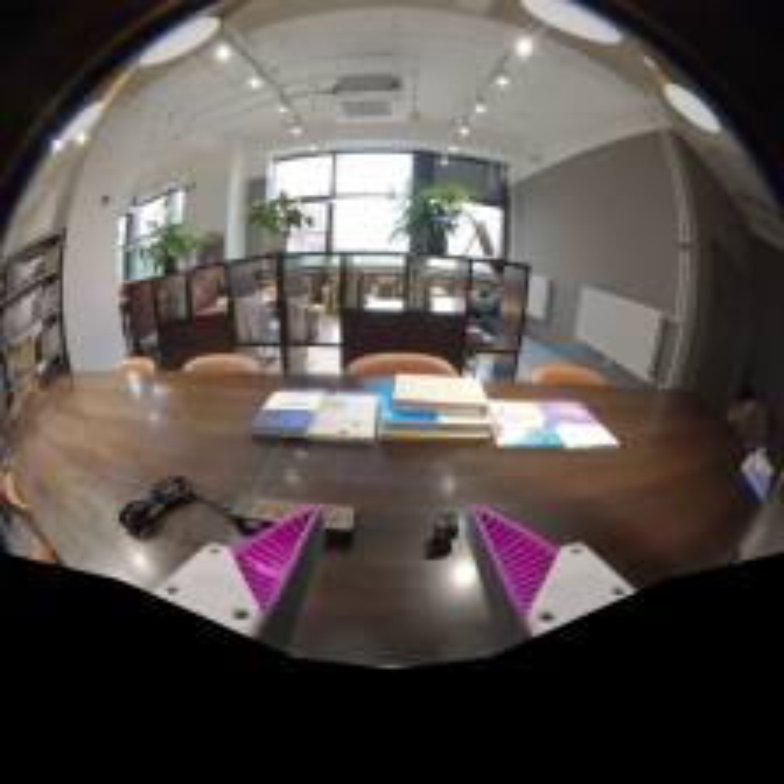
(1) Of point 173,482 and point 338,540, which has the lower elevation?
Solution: Point 338,540 is lower.
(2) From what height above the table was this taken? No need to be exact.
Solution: It's 41 centimeters up.
